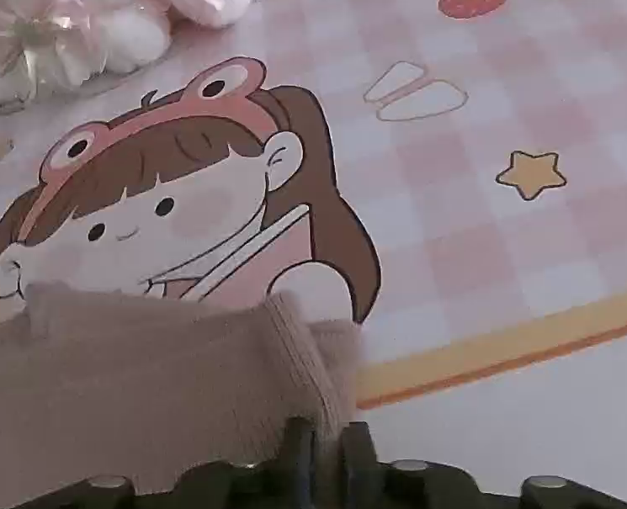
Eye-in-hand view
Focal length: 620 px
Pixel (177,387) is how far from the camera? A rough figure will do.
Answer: 18 cm
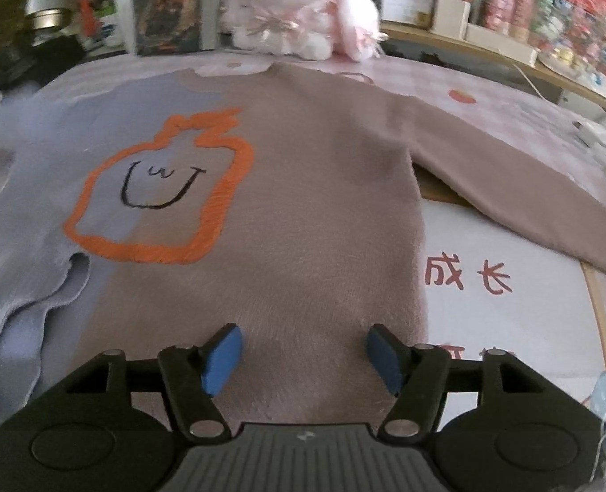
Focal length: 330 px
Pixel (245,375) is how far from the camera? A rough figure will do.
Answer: 15 cm
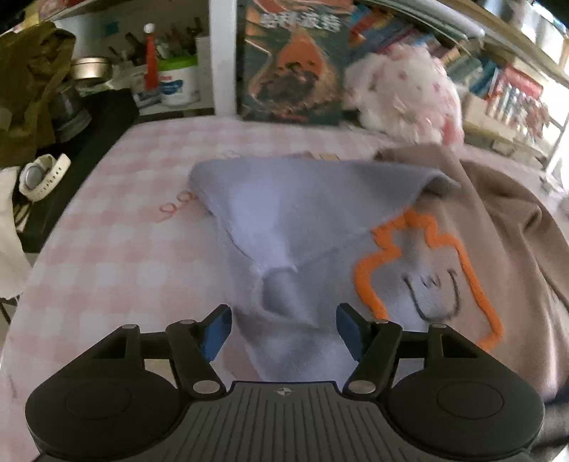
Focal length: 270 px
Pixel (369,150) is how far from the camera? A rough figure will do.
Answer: 38 cm
